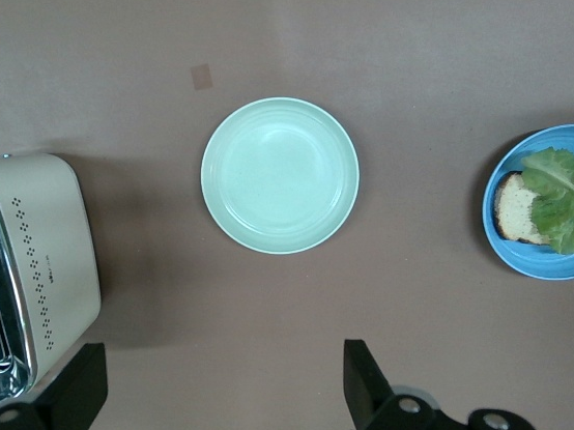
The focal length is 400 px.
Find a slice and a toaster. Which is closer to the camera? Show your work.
Slice: at (513, 201), depth ~ 50.7 cm
Toaster: at (4, 234), depth ~ 37.7 cm
Comparison: 37.7 < 50.7
Answer: toaster
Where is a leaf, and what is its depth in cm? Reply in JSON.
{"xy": [552, 172], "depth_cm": 46.8}
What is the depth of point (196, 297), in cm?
56.8
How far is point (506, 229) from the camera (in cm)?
51.3
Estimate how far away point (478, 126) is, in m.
0.51
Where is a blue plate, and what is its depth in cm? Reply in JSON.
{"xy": [538, 261], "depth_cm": 52.2}
